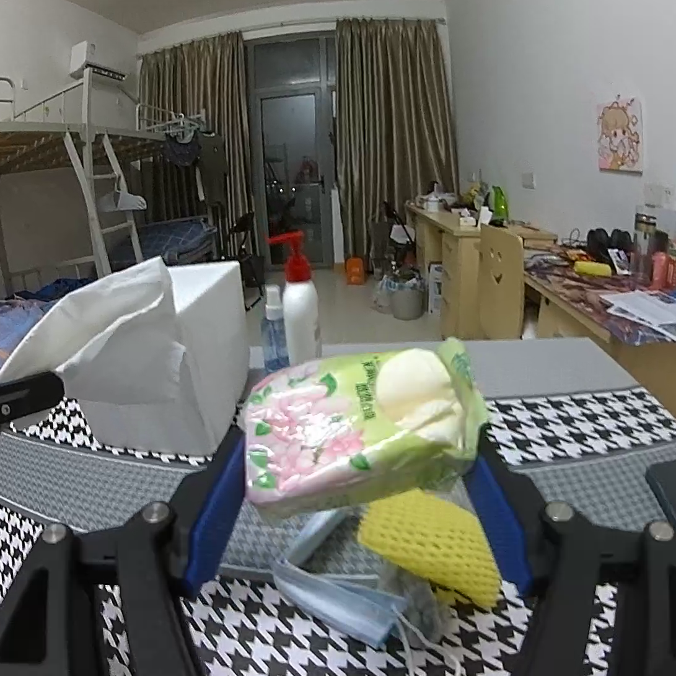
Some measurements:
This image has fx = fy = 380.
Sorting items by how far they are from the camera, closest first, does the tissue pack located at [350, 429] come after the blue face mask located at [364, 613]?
No.
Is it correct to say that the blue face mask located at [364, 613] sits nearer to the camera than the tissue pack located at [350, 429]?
No.
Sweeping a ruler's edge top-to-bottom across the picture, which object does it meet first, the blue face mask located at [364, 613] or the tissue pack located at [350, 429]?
The tissue pack.
